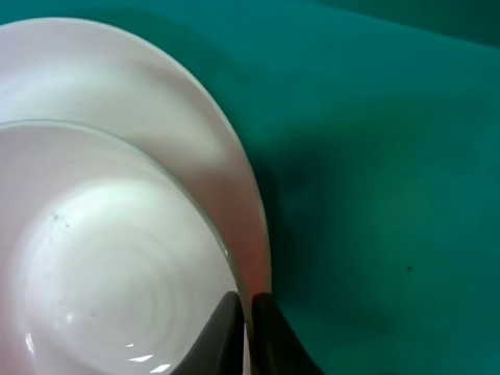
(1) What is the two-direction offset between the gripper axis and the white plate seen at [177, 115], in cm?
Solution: The gripper should go 2.6cm left and 4.3cm up.
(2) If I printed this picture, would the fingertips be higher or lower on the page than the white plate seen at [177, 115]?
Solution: The fingertips are lower in the picture.
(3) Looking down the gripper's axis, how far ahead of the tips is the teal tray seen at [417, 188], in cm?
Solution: The teal tray seen at [417, 188] is 3.5cm ahead.
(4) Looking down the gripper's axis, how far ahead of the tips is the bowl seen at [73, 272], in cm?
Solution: The bowl seen at [73, 272] is 3.1cm ahead.
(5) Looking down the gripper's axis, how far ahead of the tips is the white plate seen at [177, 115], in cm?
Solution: The white plate seen at [177, 115] is 5.2cm ahead.
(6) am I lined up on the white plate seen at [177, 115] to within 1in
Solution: No.
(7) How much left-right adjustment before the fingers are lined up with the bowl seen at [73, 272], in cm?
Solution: Just about 6.6cm left.
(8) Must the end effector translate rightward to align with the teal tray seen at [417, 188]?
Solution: Yes.
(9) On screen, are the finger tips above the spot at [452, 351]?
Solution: Yes.
